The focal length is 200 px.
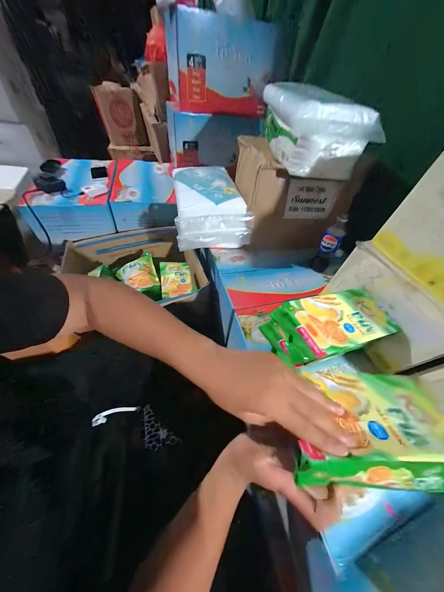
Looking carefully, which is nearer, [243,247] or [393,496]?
[393,496]

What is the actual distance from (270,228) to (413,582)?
704 mm

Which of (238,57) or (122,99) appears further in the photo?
(122,99)

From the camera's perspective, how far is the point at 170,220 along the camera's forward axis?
0.825 m

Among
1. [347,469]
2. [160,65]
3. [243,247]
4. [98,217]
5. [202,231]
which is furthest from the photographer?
[160,65]

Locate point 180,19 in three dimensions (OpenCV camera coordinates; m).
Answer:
(-0.144, -0.956, 0.677)

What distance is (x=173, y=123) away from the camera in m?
1.024

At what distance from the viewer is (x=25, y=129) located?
136.1 cm

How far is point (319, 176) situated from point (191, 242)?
38.9cm

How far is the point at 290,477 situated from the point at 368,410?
4.93 inches

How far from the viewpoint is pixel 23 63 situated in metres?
1.114

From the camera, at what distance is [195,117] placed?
902 millimetres

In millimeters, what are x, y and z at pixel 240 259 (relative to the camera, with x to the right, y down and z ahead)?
(61, -123, 662)

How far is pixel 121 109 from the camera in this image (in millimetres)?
1239

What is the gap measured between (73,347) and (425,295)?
0.754 meters

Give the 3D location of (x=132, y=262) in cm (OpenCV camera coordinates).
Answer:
(-33.1, -12.3, 72.2)

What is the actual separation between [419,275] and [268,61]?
3.864 ft

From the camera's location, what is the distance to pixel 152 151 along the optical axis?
133.2cm

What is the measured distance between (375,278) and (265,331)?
25.5 cm

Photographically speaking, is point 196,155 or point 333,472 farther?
point 196,155

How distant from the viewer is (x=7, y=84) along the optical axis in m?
1.221

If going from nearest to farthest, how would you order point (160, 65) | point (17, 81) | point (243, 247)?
1. point (243, 247)
2. point (160, 65)
3. point (17, 81)

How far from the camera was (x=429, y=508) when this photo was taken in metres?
0.312
